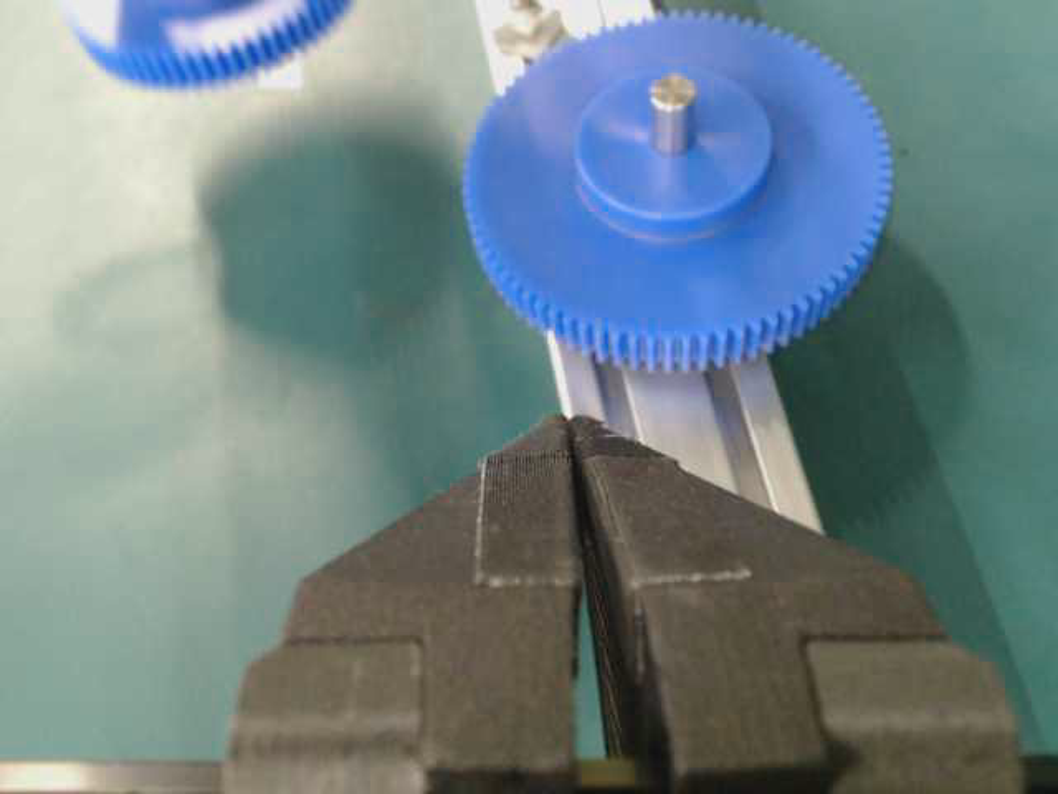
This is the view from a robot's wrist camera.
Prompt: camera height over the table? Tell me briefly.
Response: It's 0.290 metres up.

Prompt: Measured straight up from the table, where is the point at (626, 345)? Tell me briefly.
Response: Its height is 0.051 metres.

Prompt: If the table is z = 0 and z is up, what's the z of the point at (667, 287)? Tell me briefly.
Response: Its height is 0.056 metres.

